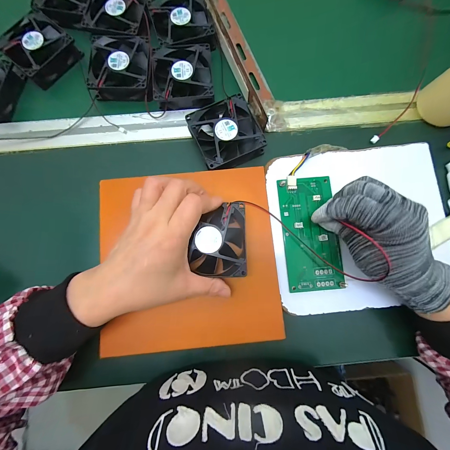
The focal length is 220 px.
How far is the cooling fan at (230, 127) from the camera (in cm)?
28.6
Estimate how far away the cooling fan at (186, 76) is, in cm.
30.4
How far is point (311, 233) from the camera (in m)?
0.260
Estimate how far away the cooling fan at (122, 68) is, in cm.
30.7
